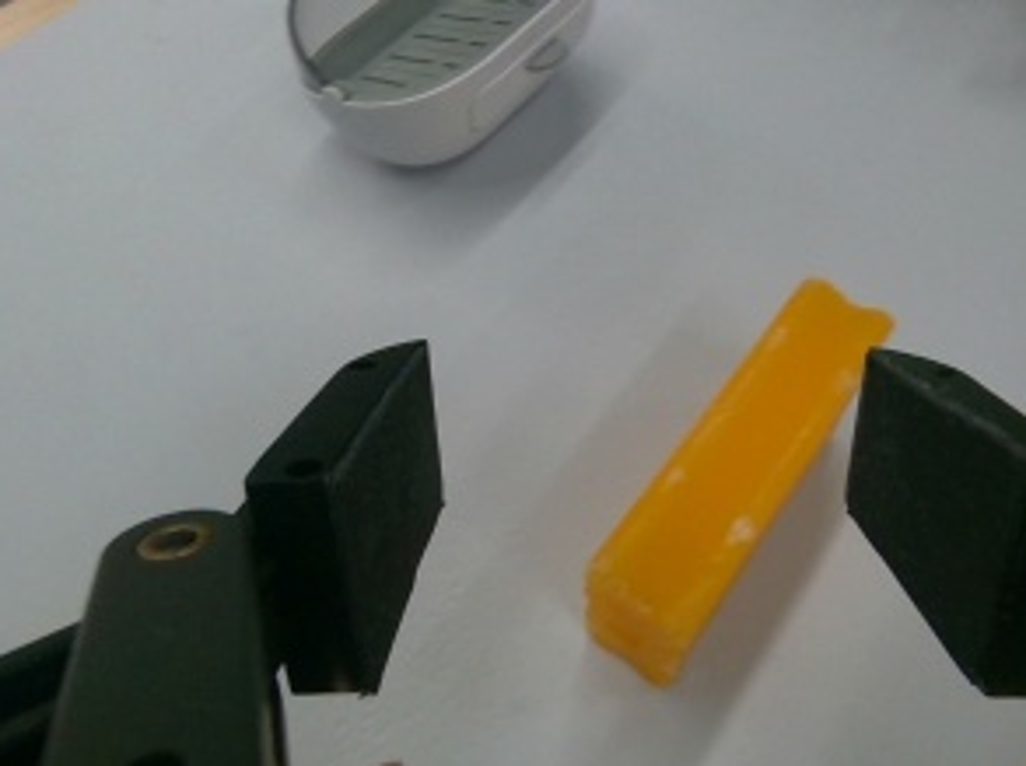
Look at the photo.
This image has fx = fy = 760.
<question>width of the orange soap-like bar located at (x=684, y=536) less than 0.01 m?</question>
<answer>no</answer>
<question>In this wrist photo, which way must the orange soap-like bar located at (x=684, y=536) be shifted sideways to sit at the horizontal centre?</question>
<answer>left</answer>
